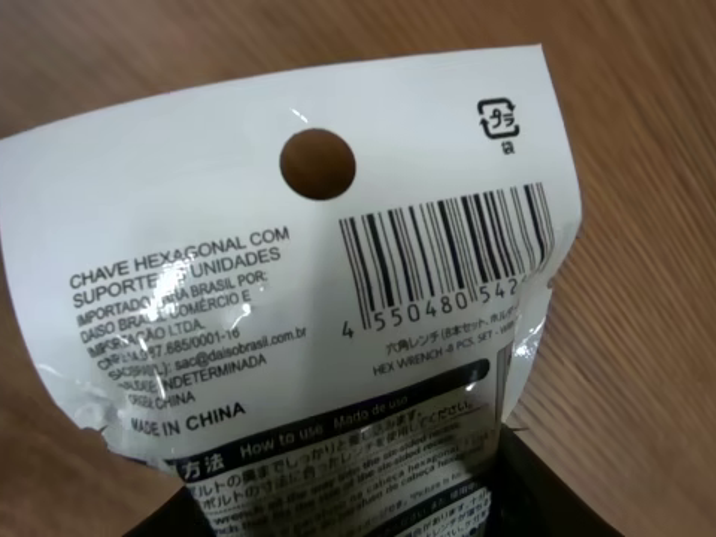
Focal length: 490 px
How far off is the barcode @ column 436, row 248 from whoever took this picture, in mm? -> Approx. 66 mm.
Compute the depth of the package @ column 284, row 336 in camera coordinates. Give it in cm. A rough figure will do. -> Approx. 6 cm.
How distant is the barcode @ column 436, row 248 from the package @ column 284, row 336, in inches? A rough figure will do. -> Approx. 1 in.
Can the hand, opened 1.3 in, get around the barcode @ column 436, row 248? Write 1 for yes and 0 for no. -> 1
